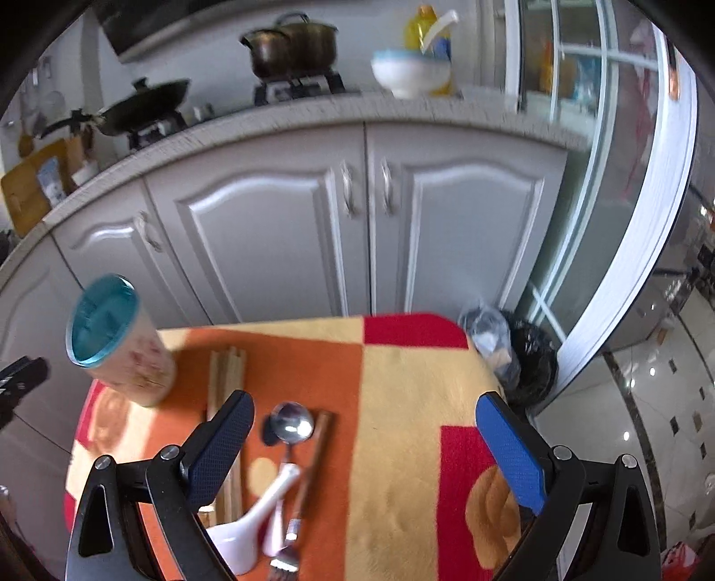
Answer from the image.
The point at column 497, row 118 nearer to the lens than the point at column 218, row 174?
Yep.
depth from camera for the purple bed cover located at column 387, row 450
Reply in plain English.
There isn't a purple bed cover in this view.
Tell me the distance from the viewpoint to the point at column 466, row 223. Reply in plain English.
Approximately 528 millimeters.
